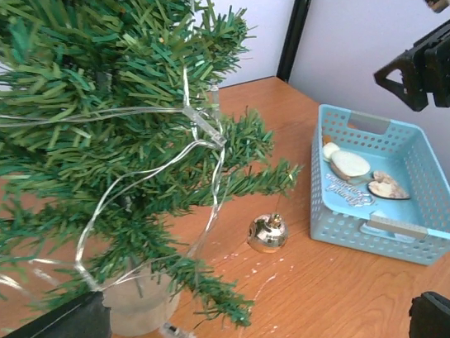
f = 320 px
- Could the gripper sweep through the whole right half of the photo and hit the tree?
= no
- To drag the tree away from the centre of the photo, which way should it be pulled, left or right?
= left
